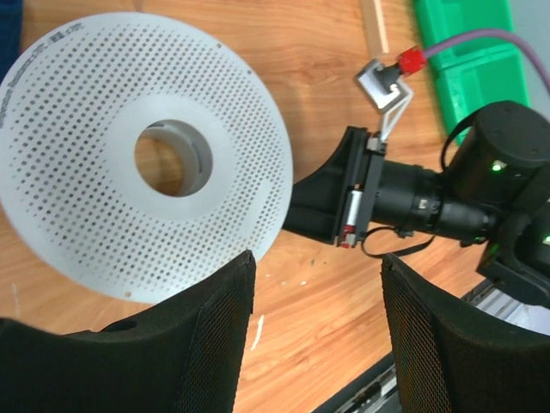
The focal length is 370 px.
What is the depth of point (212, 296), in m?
0.094
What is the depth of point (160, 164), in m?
0.315
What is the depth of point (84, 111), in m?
0.223
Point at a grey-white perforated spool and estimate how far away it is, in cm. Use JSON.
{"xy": [126, 72], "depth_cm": 24.0}
